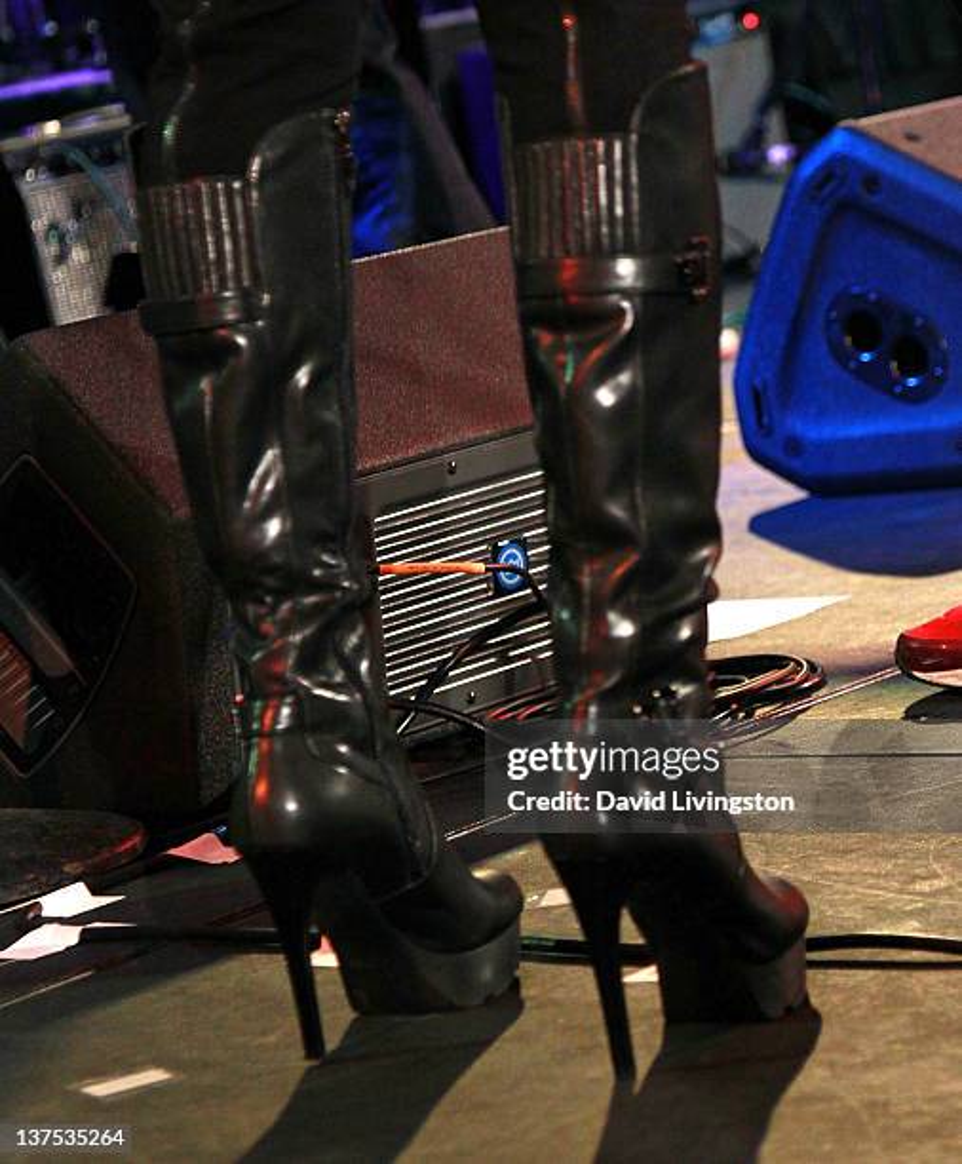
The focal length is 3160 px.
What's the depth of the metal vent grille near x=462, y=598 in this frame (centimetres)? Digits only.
257.3

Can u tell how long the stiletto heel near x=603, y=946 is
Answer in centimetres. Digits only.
12.8

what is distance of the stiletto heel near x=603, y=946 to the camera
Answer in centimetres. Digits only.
178.8

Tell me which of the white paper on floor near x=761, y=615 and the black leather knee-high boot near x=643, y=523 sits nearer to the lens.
black leather knee-high boot

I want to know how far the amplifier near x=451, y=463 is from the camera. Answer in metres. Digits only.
2.556

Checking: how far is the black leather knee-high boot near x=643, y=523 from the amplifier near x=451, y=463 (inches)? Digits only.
29.5

